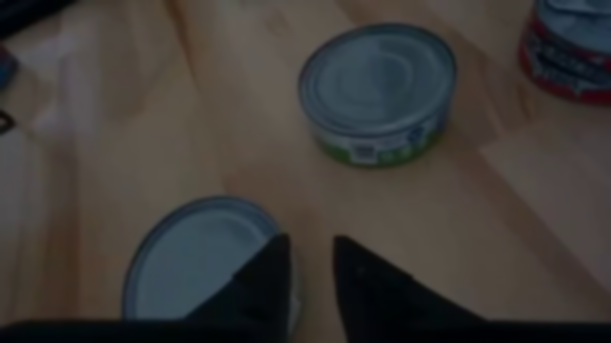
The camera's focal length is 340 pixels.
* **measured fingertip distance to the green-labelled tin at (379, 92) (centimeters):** 11.6
